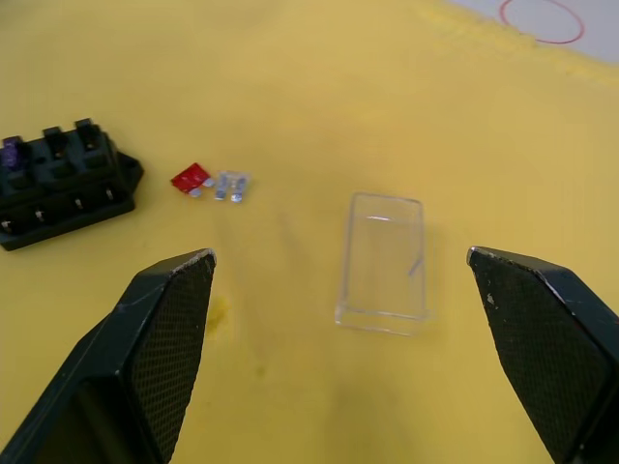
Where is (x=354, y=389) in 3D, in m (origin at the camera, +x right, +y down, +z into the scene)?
(0.017, 0.065, 0.154)

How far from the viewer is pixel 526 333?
0.077 metres

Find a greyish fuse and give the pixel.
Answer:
(233, 185)

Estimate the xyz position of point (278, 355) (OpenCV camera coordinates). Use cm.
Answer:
(-1.5, 5.4, 16.4)

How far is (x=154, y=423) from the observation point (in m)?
0.063

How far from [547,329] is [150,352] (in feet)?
0.233

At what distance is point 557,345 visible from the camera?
6.7 centimetres

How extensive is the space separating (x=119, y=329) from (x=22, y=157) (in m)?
0.167

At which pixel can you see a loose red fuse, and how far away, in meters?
[191, 178], 0.209 meters

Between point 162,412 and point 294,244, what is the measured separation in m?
0.135

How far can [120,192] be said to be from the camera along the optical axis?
0.193m

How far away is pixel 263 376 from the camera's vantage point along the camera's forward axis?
0.511 feet

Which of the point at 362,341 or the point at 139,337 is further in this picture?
the point at 362,341

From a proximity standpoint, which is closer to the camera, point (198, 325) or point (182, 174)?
point (198, 325)

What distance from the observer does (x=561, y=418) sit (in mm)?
67

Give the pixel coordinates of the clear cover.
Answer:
(384, 262)

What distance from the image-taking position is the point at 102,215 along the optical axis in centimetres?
19.3

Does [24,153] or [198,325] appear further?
[24,153]

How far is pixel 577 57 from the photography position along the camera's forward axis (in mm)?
334

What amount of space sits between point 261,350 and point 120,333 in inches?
4.31
